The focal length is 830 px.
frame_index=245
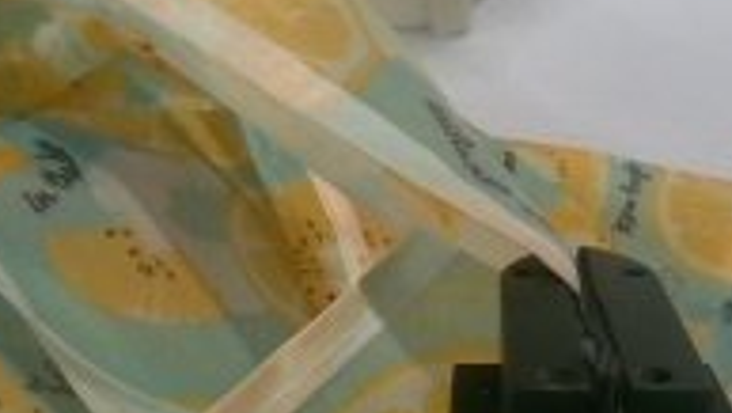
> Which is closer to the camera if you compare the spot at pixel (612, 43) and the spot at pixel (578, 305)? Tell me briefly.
The spot at pixel (578, 305) is closest.
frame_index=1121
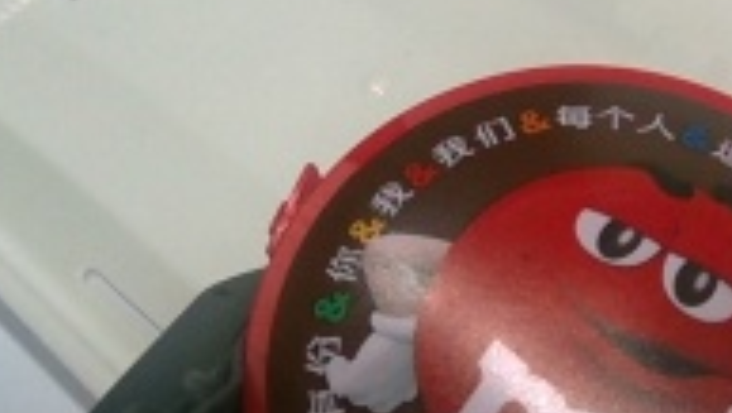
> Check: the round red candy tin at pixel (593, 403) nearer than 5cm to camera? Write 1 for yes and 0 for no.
0
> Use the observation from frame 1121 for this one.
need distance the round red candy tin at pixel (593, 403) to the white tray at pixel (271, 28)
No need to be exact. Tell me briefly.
Close to 20cm.
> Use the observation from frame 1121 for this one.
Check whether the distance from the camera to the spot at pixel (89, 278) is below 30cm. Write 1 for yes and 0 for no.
1
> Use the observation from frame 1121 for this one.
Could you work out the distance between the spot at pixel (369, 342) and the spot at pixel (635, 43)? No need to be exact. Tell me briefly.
I get 17cm.
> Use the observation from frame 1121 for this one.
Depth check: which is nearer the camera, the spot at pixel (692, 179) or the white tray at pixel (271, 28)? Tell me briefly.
The spot at pixel (692, 179) is closer.
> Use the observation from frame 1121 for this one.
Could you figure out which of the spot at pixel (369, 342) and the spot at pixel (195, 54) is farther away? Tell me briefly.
The farther one is the spot at pixel (195, 54).
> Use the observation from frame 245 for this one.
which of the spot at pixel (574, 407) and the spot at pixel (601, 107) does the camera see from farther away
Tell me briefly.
My answer is the spot at pixel (601, 107).
